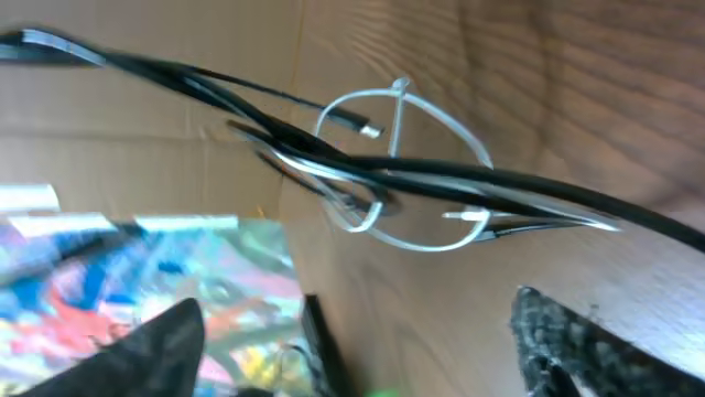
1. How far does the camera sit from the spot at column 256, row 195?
It's roughly 91.3 centimeters from the lens.
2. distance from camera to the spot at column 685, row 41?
Around 14.1 centimeters.
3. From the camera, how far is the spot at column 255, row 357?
122.6 centimeters.
